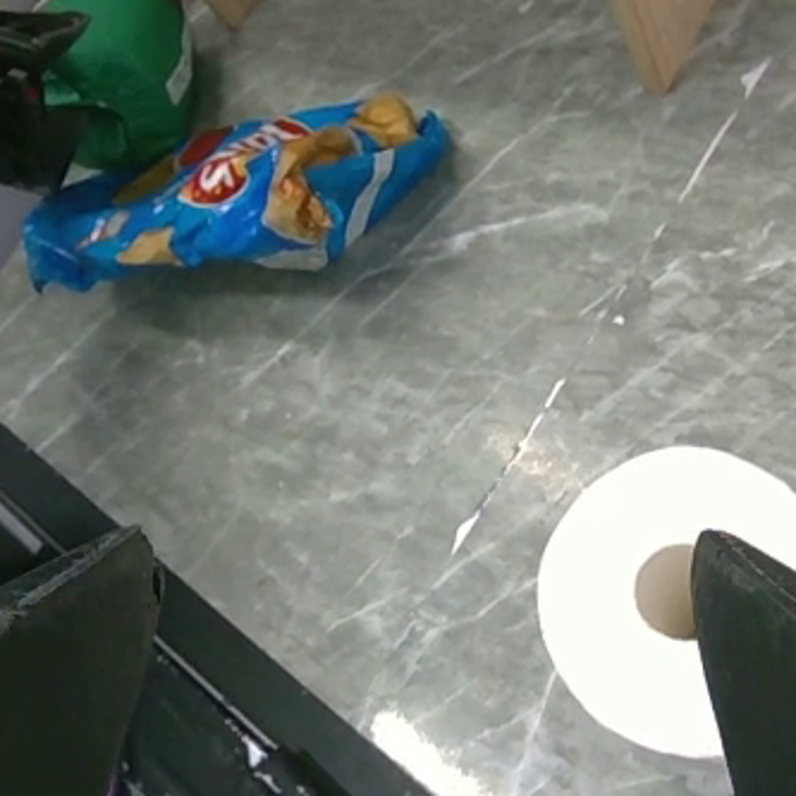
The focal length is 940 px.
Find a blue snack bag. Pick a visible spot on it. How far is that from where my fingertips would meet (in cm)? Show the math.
Where the fingertips would meet: pixel (419, 555), depth ≈ 14.9 cm
Blue snack bag: pixel (273, 192), depth ≈ 50.2 cm
Ahead = object depth − fingertip depth = 50.2 − 14.9 = 35.3 cm
Right of the fingertips ≈ -9.1 cm
Down from the fingertips ≈ -15.0 cm
Total distance = √(ahead² + right² + down²) = √(35.3² + (-9.1)² + (-15.0)²) = 39.4 cm
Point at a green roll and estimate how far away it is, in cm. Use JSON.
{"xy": [125, 70], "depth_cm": 65.8}
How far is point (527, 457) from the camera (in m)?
0.50
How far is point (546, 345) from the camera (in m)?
0.52
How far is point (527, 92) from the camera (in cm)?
59.4
